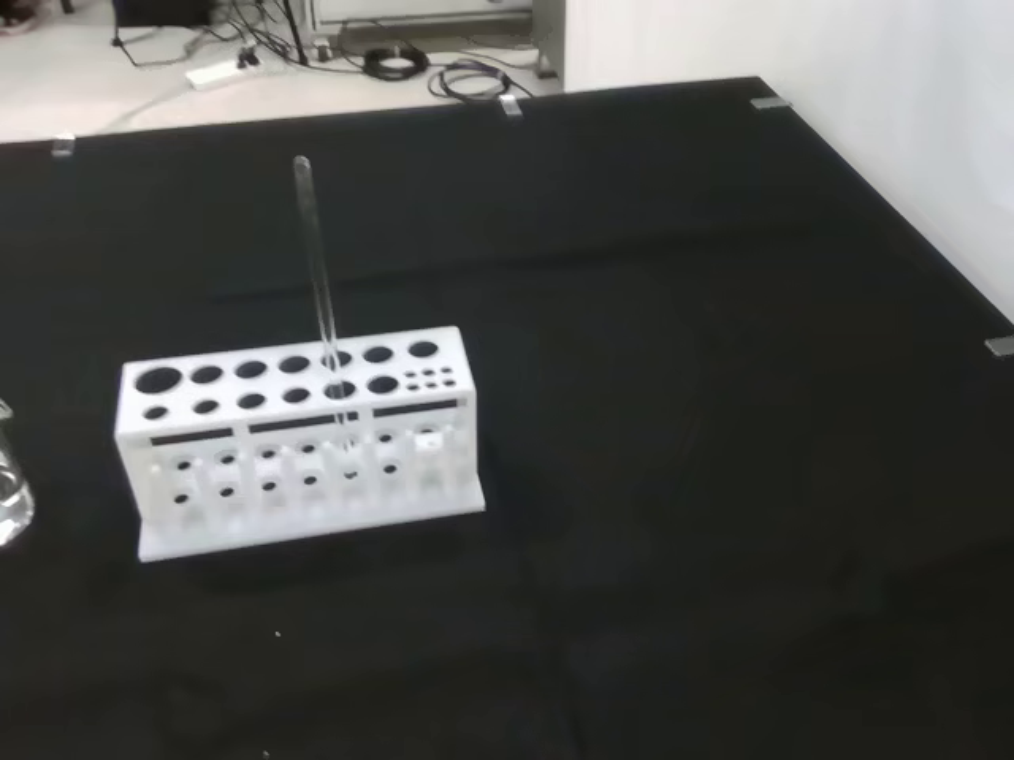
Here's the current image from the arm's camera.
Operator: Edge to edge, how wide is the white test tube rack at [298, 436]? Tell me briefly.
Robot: The real-world width of the white test tube rack at [298, 436] is close to 13.1 centimetres.
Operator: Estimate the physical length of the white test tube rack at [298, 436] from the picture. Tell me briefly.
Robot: Physically, the white test tube rack at [298, 436] is about 22.9 centimetres in length.
